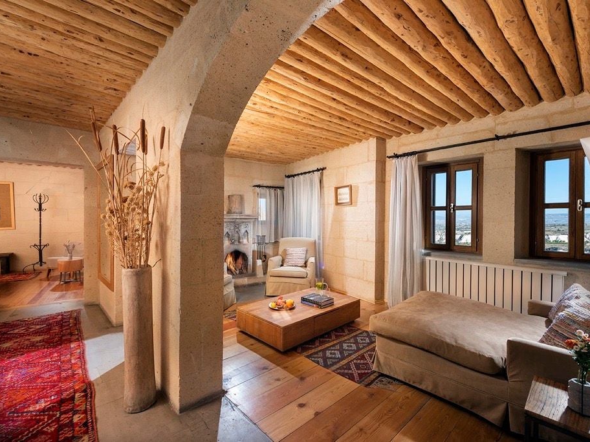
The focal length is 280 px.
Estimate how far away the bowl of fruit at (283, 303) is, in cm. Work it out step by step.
Opposite edges: (268, 304), (295, 304)
Real size ≈ 29.7 cm
Apparent size = 295 - 268 = 27 px
Distance = focal length * real size / apparent size = 280 * 29.7 / 27 = 308.0 cm
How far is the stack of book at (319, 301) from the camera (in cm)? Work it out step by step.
Opposite edges: (301, 296), (333, 304)
Real size ≈ 36.8 cm
Apparent size = sqrt((333 - 301)^2 + (304 - 296)^2) = 33 px
Distance = focal length * real size / apparent size = 280 * 36.8 / 33 = 312.2 cm
